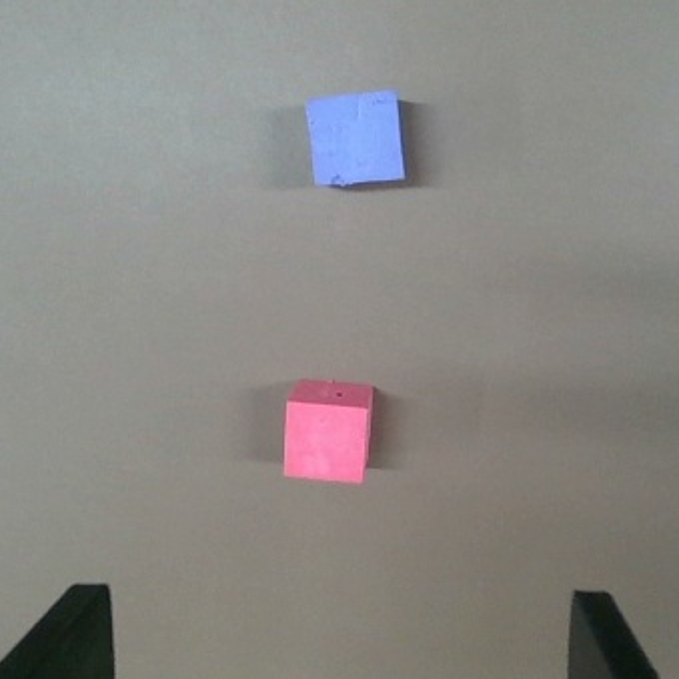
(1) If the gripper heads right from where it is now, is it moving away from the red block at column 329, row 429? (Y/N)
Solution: Y.
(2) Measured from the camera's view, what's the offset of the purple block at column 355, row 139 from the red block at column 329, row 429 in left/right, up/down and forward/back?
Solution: 2.1 centimeters right / 20.2 centimeters up / 4.1 centimeters back.
